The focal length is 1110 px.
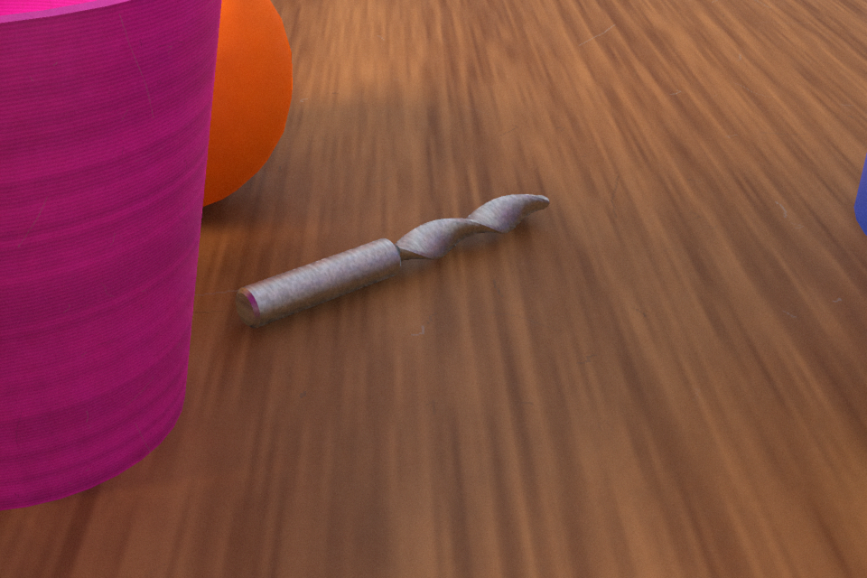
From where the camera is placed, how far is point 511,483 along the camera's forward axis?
0.599 ft

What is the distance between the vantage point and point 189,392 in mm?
203

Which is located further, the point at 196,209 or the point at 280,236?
the point at 280,236

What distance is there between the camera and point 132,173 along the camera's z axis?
0.153m

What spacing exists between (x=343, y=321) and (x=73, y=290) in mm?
78

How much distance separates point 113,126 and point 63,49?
0.014m

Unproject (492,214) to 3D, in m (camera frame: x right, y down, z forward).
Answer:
(0.014, -0.017, 0.258)

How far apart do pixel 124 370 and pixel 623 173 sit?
0.166m

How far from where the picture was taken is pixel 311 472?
183 millimetres

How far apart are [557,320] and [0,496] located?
112 mm

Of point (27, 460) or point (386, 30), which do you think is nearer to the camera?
point (27, 460)

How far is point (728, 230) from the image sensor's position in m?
0.268

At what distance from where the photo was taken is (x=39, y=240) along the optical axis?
0.484 ft

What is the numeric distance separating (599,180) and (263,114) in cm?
9.4

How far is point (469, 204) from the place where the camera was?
277 mm

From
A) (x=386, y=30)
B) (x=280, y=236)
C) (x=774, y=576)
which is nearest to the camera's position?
(x=774, y=576)

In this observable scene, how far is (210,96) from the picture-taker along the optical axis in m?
0.170

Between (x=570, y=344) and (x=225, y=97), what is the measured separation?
0.292 feet

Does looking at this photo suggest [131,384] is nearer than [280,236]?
Yes

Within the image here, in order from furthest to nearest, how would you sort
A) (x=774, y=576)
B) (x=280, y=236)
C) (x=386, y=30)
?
(x=386, y=30)
(x=280, y=236)
(x=774, y=576)

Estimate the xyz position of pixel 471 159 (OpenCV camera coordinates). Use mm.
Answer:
(10, -35, 302)

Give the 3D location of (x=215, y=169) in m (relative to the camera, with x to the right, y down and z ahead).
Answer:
(-0.048, -0.026, 0.243)

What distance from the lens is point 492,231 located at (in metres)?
0.256
